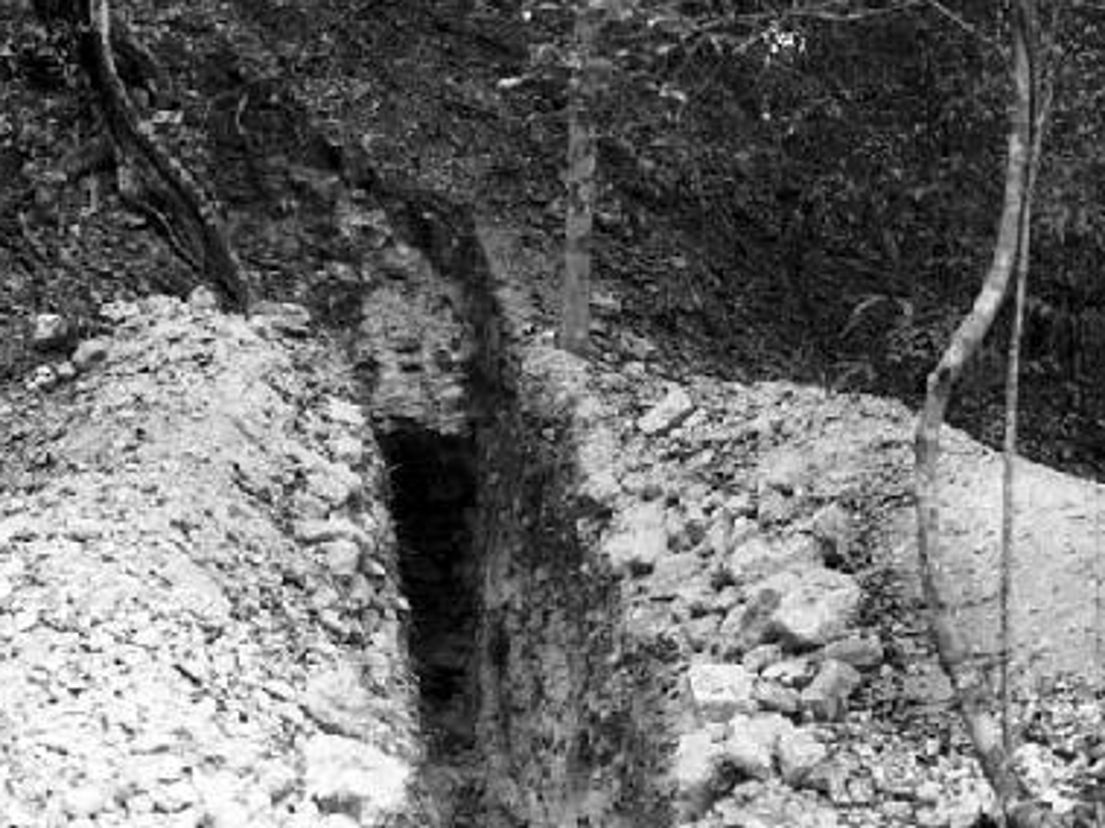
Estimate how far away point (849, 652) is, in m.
10.258
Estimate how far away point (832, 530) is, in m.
11.141
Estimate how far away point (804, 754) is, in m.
9.605
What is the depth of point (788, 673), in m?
10.320
